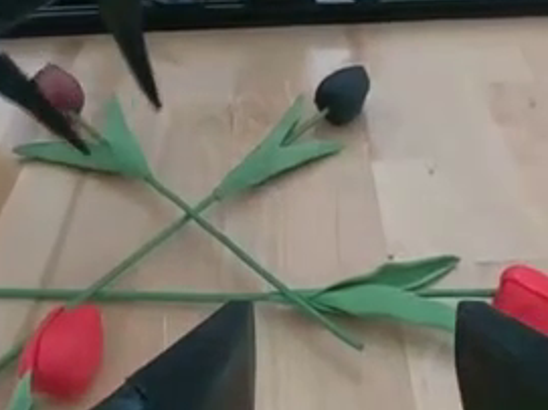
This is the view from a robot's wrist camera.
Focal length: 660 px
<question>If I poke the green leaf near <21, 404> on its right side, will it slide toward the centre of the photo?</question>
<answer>No.</answer>
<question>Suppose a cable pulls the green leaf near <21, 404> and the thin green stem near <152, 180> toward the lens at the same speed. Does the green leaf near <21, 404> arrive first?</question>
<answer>Yes.</answer>
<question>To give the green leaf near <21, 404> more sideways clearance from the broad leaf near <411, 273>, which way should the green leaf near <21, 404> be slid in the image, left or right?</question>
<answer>Left.</answer>
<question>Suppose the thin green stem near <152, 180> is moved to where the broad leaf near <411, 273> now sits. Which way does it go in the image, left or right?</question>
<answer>Right.</answer>
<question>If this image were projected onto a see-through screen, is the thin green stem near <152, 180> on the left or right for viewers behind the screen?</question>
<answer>Right.</answer>
